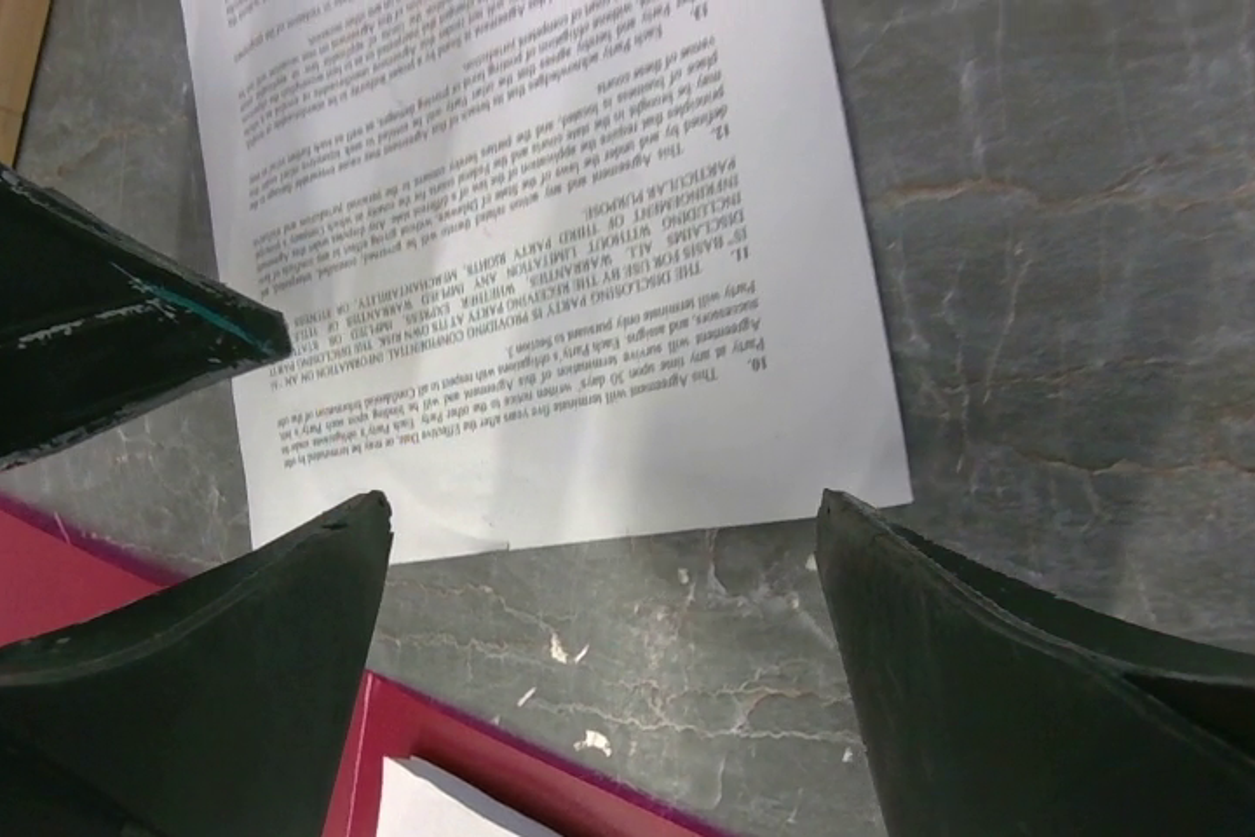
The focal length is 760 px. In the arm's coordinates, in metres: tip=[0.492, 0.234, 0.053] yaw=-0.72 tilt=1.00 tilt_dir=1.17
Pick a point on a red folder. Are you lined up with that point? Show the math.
Red folder: pixel (32, 576)
Where the gripper would land, going straight down: (671, 497)
Offset right in the picture ~ -0.288 m
Offset up in the picture ~ -0.041 m
Picture right, in the arm's axes = (cos(yaw), sin(yaw)) = (cos(-0.72), sin(-0.72)) = (0.752, -0.659)
Picture up, in the arm's axes = (-sin(yaw), cos(yaw)) = (0.659, 0.752)
Move = offset right * picture right + offset up * picture up = -0.288 * (0.752, -0.659) + (-0.041) * (0.659, 0.752) = (-0.244, 0.159) m
Goal = tip + move = (0.492, 0.234) + (-0.244, 0.159) = (0.248, 0.393) m
Distance to move = sqrt((-0.244)**2 + 0.159**2) = 0.291 m
Lined up (within 0.02 m)? 0.291 >= 0.02, so no
